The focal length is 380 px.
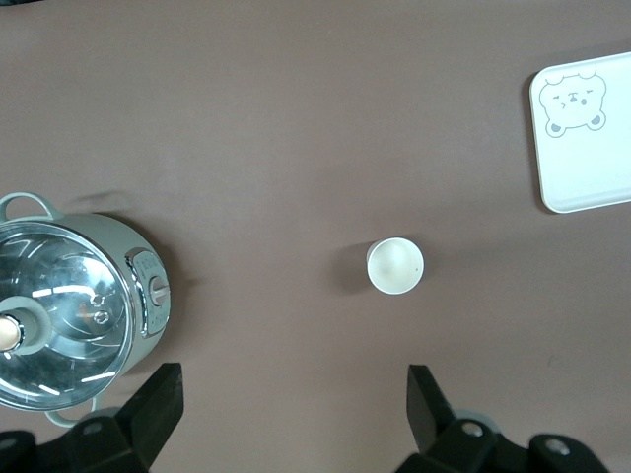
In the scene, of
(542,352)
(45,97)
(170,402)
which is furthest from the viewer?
(542,352)

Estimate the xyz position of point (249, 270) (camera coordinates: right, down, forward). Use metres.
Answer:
(-0.108, 0.047, 0.602)

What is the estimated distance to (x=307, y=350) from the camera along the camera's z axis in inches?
24.25

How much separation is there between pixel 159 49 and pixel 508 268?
0.63 m

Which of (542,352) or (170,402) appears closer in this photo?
(170,402)

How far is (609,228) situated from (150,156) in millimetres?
728

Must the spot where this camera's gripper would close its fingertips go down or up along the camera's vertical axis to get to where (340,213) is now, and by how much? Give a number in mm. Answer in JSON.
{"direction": "up", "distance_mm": 105}

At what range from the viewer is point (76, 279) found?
51.7 cm

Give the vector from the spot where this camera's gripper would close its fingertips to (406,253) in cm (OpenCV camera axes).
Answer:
(12.9, -4.5, 35.0)

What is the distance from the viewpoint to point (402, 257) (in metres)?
0.51

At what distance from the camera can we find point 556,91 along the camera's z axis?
57.6 cm

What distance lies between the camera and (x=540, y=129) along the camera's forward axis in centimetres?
58.2

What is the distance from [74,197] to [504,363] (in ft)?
2.41

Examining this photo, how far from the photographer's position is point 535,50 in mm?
572

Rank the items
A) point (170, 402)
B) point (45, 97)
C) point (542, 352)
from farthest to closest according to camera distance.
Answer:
1. point (542, 352)
2. point (45, 97)
3. point (170, 402)

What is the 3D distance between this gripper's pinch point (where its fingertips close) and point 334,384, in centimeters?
49.1

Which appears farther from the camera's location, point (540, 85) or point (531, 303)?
point (531, 303)

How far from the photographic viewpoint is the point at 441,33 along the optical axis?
56.8 cm

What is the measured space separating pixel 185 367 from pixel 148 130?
37.7cm

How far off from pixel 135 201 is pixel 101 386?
0.880 feet

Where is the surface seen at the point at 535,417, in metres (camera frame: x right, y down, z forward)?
(0.362, 0.295, 0.632)

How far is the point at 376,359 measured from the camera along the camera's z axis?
24.37 inches

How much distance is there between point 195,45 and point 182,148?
0.499 ft

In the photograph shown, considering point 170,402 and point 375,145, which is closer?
point 170,402

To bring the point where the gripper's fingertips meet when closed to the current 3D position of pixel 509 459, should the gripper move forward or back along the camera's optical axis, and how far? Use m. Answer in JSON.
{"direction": "back", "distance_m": 0.065}

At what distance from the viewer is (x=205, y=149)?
0.58 metres

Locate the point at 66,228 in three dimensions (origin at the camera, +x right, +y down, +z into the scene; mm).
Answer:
(-309, -16, 465)
